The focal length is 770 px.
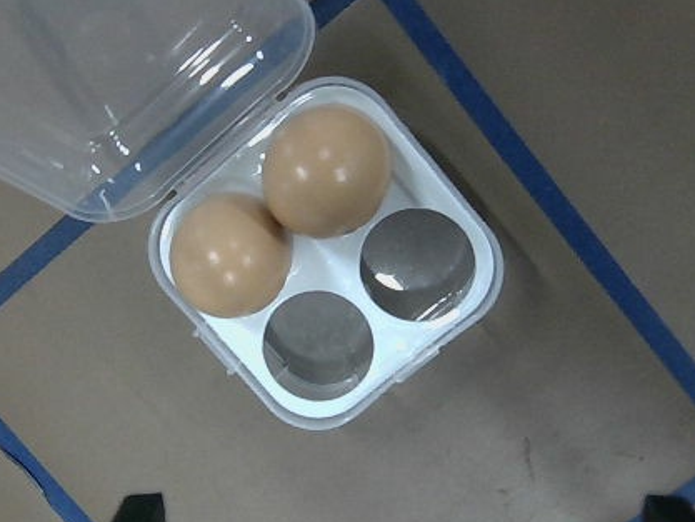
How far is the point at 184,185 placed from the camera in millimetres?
278

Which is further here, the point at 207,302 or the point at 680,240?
the point at 680,240

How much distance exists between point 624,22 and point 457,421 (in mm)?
162

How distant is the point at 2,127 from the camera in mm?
293

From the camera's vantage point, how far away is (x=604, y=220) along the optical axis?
11.51 inches

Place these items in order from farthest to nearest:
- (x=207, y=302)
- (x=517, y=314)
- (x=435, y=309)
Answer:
(x=517, y=314) → (x=435, y=309) → (x=207, y=302)

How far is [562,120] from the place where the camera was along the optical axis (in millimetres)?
286

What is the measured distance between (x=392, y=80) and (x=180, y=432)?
0.540ft

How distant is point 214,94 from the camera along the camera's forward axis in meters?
0.288

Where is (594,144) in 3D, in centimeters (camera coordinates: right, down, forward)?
(9.1, -4.3, 28.7)

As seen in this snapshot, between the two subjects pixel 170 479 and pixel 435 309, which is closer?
pixel 435 309

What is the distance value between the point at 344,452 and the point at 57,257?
13.9cm

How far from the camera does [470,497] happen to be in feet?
1.034

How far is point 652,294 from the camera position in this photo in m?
0.297

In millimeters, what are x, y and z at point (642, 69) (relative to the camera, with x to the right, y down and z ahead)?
(106, -69, 282)

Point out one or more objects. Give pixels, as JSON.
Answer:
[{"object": "clear four-cup tray", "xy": [415, 329]}]

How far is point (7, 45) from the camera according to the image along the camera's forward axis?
287 millimetres

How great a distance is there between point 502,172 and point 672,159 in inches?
2.42
